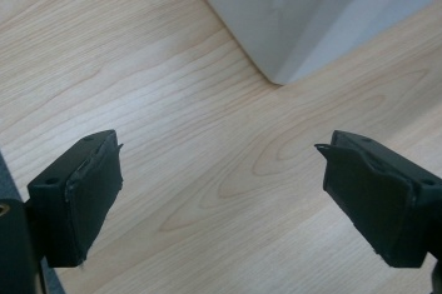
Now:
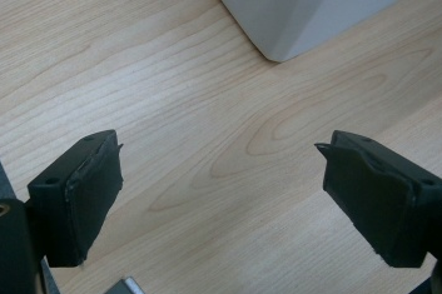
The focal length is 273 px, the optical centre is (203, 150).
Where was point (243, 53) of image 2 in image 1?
[247, 76]
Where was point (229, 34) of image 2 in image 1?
[234, 57]
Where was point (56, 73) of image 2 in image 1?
[69, 97]
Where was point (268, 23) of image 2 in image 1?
[272, 50]
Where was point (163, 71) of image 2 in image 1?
[171, 95]
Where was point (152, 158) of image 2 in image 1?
[161, 179]
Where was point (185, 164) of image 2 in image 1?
[194, 185]
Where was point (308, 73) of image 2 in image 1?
[310, 94]
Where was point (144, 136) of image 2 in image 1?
[154, 158]
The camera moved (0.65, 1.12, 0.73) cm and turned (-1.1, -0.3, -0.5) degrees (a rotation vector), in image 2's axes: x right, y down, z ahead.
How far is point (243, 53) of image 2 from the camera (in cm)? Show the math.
In image 1: (247, 76)
Lens distortion: small
Corrected for the turn = (247, 76) rotated by (1.1, 0.3, 0.5) degrees = (249, 71)
Disparity in y = 71 - 53 = 18 px
Pixels from centre = 71 - 150 = -79 px
Depth = (focal length · move down - pixels from centre · move ahead) / disparity = (273 · 1.12 - (-79) · 0.73) / 18 = (305.76 - (-57.67)) / 18 = 363.43 / 18 = 20.2 cm
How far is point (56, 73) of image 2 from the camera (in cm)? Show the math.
In image 1: (69, 97)
Lens distortion: small
Corrected for the turn = (69, 97) rotated by (1.1, 0.3, 0.5) degrees = (71, 91)
Disparity in y = 91 - 73 = 18 px
Pixels from centre = 91 - 150 = -59 px
Depth = (focal length · move down - pixels from centre · move ahead) / disparity = (273 · 1.12 - (-59) · 0.73) / 18 = (305.76 - (-43.07)) / 18 = 348.83 / 18 = 19.4 cm
